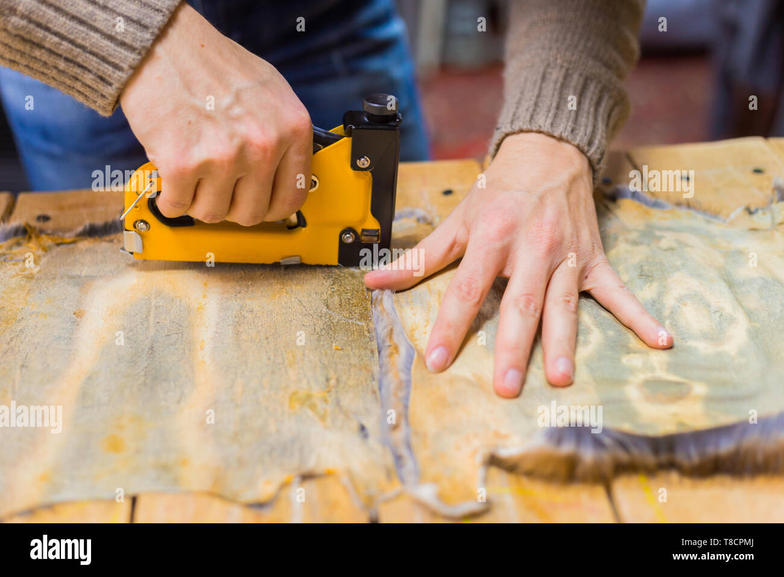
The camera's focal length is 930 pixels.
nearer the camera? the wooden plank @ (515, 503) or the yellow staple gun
wooden plank
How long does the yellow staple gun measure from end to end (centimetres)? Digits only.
17.6
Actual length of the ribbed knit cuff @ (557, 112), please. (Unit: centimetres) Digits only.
8.3
